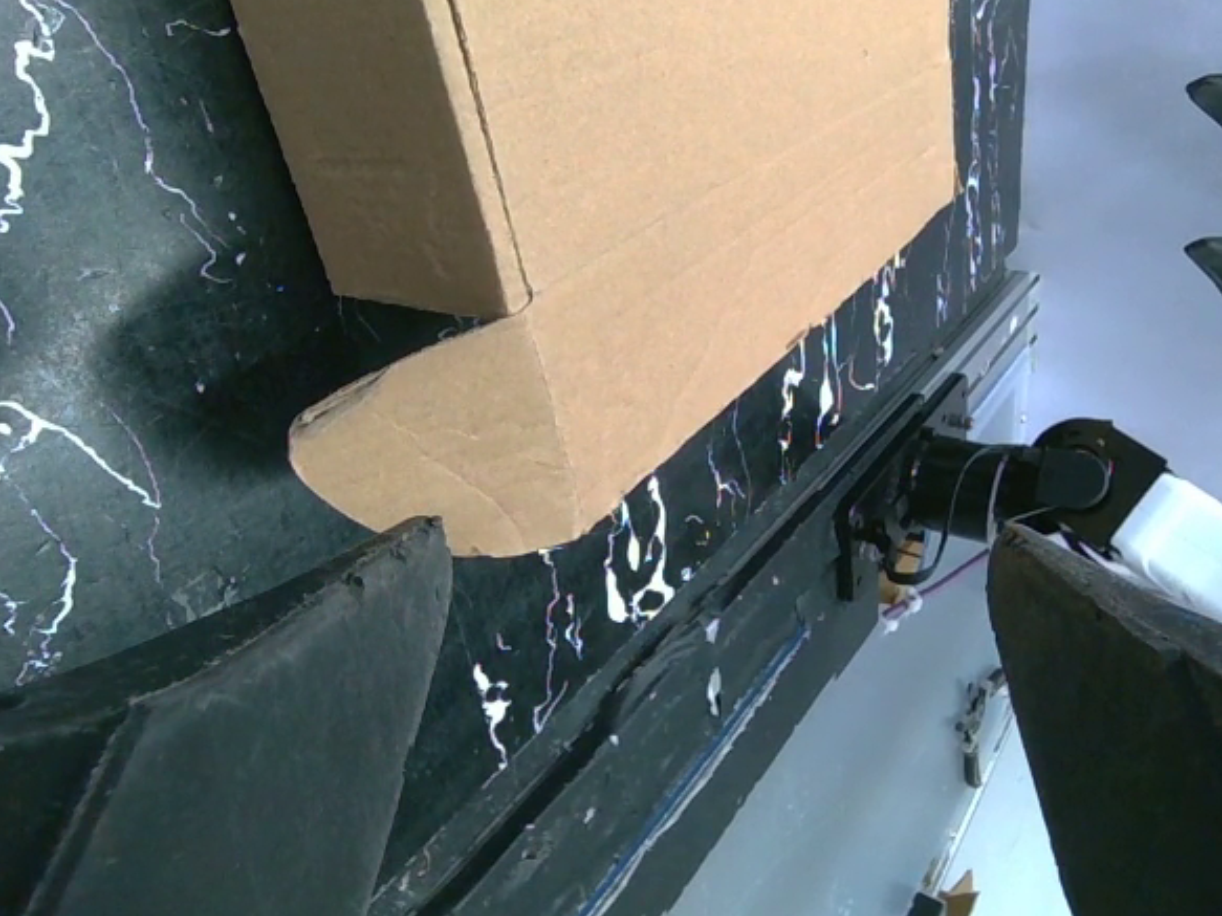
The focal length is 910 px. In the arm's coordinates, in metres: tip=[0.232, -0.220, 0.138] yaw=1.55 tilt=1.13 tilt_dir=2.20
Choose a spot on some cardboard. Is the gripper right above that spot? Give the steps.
Cardboard: pixel (613, 105)
Going straight down, the gripper lands at: (416, 461)
Gap right in the image ≈ 0.053 m
Gap up in the image ≈ 0.070 m
Image right, in the arm's axes = (cos(yaw), sin(yaw)) = (cos(1.55), sin(1.55)) = (0.021, 1.000)
Image up, in the arm's axes = (-sin(yaw), cos(yaw)) = (-1.000, 0.021)
Move = gap right · image right + gap up · image up = 0.053 · (0.021, 1.000) + 0.070 · (-1.000, 0.021) = (-0.069, 0.054) m
Target = tip + move = (0.232, -0.220) + (-0.069, 0.054) = (0.163, -0.166) m
Length of the move = √((-0.069)² + 0.054²) = 0.088 m
Lined up (within 0.02 m)? 0.088 ≥ 0.02, so no
